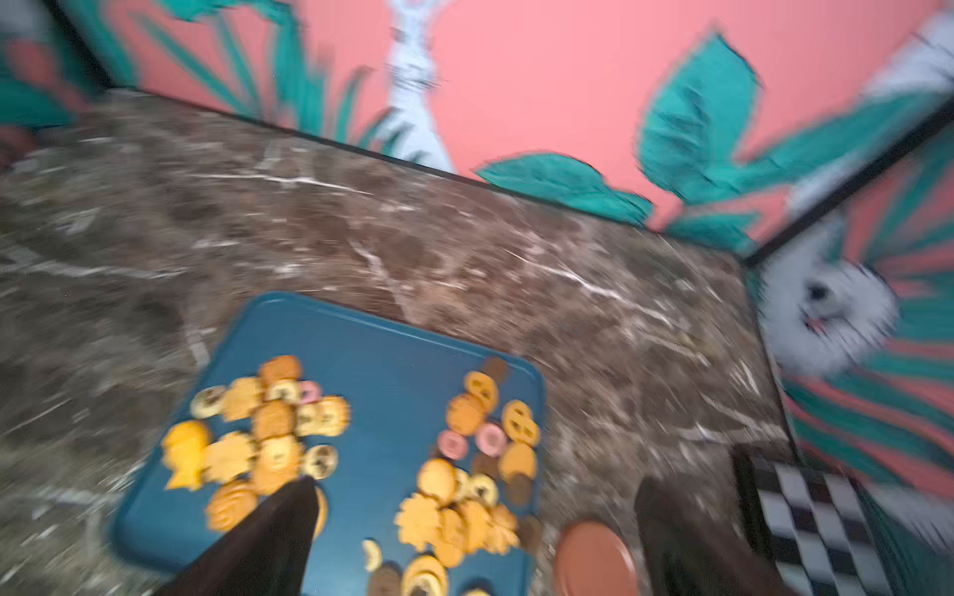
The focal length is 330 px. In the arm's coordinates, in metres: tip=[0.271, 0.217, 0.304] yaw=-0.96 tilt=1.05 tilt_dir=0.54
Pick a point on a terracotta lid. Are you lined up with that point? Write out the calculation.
Terracotta lid: pixel (594, 567)
Where the gripper would land if it went straight down: (433, 528)
Gap right in the picture ≈ 0.161 m
Gap up in the picture ≈ -0.027 m
Picture right, in the arm's axes = (cos(yaw), sin(yaw)) = (cos(-0.96), sin(-0.96)) = (0.574, -0.819)
Picture up, in the arm's axes = (-sin(yaw), cos(yaw)) = (0.819, 0.574)
Move = gap right × picture right + gap up × picture up = 0.161 × (0.574, -0.819) + (-0.027) × (0.819, 0.574) = (0.070, -0.147) m
Target = tip + move = (0.271, 0.217) + (0.070, -0.147) = (0.341, 0.070) m
Length of the move = √(0.070² + (-0.147)²) = 0.163 m
Lined up (within 0.02 m)? 0.163 ≥ 0.02, so no
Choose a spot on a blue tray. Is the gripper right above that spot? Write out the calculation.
Blue tray: pixel (395, 369)
Where the gripper would land if it went straight down: (433, 528)
Gap right in the picture ≈ -0.058 m
Gap up in the picture ≈ 0.151 m
Picture right, in the arm's axes = (cos(yaw), sin(yaw)) = (cos(-0.96), sin(-0.96)) = (0.574, -0.819)
Picture up, in the arm's axes = (-sin(yaw), cos(yaw)) = (0.819, 0.574)
Move = gap right × picture right + gap up × picture up = -0.058 × (0.574, -0.819) + 0.151 × (0.819, 0.574) = (0.090, 0.134) m
Target = tip + move = (0.271, 0.217) + (0.090, 0.134) = (0.361, 0.351) m
Length of the move = √(0.090² + 0.134²) = 0.161 m
Lined up (within 0.02 m)? 0.161 ≥ 0.02, so no
